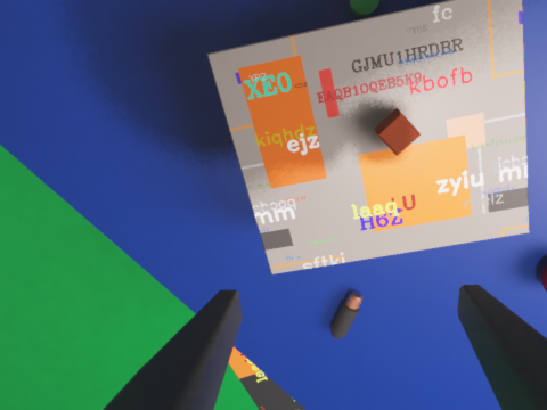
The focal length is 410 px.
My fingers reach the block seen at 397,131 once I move 33 mm to the right, 33 mm up and 126 mm forward.
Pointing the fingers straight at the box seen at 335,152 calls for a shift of 2 mm to the left and 16 mm up.
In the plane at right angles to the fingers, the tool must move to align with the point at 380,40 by 23 mm to the right and 83 mm up.
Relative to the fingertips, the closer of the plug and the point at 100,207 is the plug.
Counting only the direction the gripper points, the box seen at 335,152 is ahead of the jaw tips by 147 mm.
